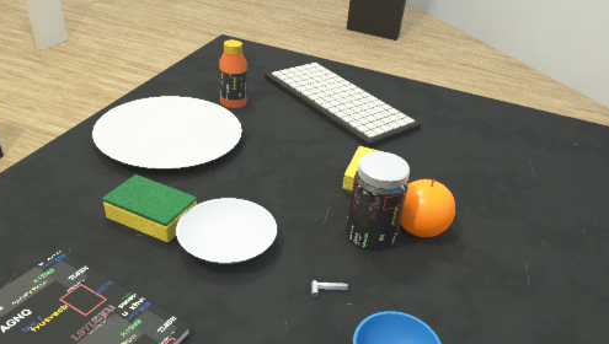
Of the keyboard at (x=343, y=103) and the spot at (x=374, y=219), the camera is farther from the keyboard at (x=343, y=103).
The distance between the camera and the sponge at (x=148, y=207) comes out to 25.4 inches.
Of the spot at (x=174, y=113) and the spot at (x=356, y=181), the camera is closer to the spot at (x=356, y=181).
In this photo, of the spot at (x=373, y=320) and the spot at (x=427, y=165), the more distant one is the spot at (x=427, y=165).
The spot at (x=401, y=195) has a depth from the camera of 24.2 inches.
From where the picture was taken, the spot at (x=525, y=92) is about 103.9 inches away.
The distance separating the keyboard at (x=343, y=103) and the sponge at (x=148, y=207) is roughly 17.5 inches.
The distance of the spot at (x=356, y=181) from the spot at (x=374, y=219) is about 2.0 inches.
